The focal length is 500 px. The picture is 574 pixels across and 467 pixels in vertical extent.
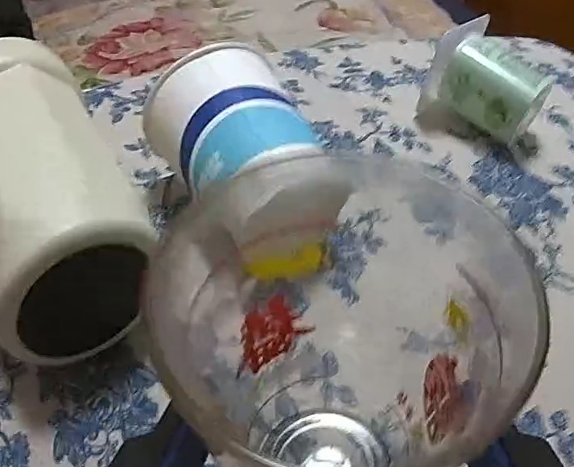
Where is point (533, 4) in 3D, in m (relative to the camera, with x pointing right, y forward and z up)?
(0.781, 1.351, 0.768)

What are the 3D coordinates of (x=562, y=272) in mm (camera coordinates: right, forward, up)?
(128, 206, -17)

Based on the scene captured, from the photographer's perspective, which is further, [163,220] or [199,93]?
[163,220]

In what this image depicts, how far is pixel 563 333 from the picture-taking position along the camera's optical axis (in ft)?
0.60

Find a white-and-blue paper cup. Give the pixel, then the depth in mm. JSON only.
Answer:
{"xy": [231, 132], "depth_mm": 185}

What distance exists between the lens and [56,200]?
0.14 m

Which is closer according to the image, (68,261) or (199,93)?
(68,261)

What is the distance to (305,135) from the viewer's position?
0.19 metres

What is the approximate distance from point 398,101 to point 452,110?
1.38 inches

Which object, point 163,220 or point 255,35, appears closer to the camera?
point 163,220

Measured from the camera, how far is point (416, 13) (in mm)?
1058

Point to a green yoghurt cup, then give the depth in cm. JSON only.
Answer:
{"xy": [489, 92], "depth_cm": 25.1}

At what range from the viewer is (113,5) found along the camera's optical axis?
1.15 m

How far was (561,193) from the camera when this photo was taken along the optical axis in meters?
0.24

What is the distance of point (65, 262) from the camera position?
13.9 centimetres

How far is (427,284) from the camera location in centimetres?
9.7

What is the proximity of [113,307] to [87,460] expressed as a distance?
0.181ft

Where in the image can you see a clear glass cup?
[344, 341]

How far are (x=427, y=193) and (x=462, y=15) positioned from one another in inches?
47.47

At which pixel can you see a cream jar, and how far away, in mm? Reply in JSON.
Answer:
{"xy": [38, 204], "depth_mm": 139}

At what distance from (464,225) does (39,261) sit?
11.5cm
